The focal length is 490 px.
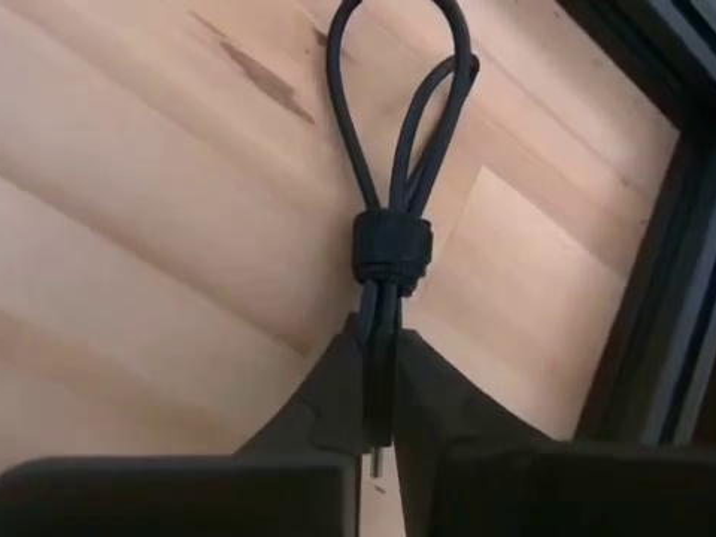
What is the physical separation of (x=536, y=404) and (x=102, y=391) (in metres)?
0.11

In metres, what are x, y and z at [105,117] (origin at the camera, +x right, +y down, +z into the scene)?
(-0.051, -0.030, 0.093)

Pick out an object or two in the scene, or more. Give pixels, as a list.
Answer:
- thin black looped wire tie (390,179)

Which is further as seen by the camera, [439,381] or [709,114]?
[709,114]

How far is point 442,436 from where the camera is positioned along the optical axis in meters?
0.06

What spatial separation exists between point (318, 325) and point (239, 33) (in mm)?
68

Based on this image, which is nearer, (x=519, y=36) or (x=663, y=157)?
(x=519, y=36)

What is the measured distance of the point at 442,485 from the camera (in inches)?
2.48

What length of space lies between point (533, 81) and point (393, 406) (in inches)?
4.24

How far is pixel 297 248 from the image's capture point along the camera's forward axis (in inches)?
4.36

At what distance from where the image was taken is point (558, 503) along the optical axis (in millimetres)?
40

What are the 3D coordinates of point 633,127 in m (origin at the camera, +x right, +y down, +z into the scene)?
(0.089, -0.046, 0.164)

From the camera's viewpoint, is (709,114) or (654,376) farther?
(709,114)

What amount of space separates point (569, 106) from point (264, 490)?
15.0cm

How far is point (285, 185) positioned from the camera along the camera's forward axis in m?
0.11

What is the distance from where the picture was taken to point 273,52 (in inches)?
4.33

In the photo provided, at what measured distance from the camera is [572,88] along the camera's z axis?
0.497 ft

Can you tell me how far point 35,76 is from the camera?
88mm
